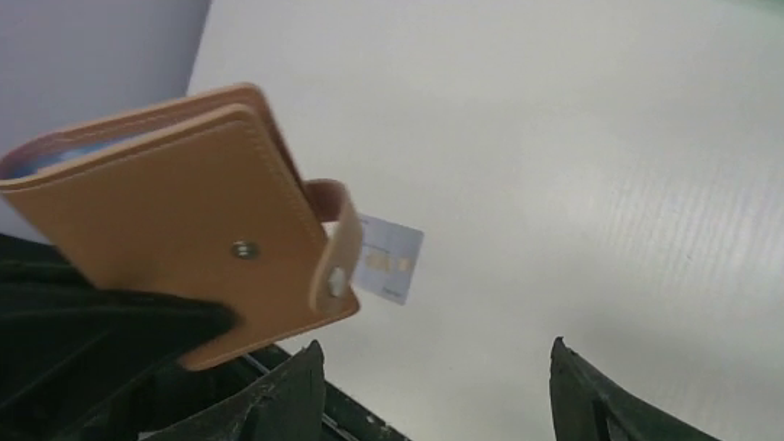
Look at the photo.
- how far is the tan-brown leather fold-over card holder at <180, 196> in front of gripper along the direction its pointing
Reply in plain English.
- Approx. 48 mm.
- left or right of the jaws: the pale grey credit card at <392, 245>
Reply in plain English.
- Looks like left.
- How far is it, along the gripper's heading, from the fingertips to the pale grey credit card at <392, 245>? Reply in plain English.
- The pale grey credit card at <392, 245> is 208 mm ahead.
